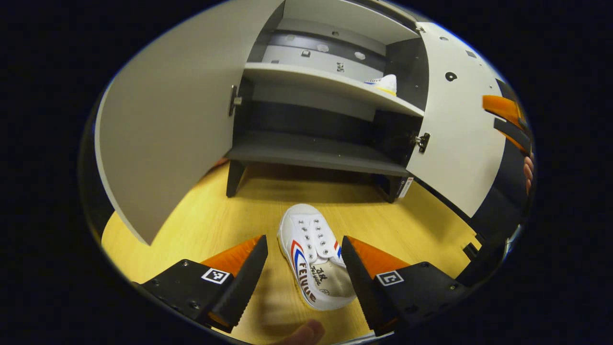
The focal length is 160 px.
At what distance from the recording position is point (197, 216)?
24.3 centimetres

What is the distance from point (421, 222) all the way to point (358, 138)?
1.433ft

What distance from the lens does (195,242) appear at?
0.615ft

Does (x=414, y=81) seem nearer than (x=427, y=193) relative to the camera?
Yes

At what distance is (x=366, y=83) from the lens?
0.342 metres

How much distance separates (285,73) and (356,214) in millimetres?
394

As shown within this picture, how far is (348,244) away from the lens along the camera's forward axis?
13.0 centimetres

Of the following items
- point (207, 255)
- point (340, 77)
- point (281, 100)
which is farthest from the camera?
point (281, 100)

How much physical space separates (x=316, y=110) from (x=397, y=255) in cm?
55.0

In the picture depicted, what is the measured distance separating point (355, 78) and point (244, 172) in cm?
57.7

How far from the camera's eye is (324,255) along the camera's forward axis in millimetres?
193

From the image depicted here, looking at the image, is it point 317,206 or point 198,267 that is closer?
point 198,267

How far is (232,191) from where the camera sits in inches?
12.61

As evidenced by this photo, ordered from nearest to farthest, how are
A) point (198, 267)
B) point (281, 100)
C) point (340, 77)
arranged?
point (198, 267) → point (340, 77) → point (281, 100)

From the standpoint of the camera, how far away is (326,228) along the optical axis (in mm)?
246

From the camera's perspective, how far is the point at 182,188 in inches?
4.64

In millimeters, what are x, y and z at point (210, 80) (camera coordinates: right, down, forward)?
(-109, -121, 117)

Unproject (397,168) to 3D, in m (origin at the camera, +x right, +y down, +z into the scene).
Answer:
(0.249, -0.015, 0.367)

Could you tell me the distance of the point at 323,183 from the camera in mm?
472

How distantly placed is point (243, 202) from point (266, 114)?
347 millimetres

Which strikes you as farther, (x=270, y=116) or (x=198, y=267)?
(x=270, y=116)

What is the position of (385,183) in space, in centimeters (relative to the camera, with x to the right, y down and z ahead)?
(27.4, 3.9, 47.7)

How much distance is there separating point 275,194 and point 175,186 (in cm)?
27.6
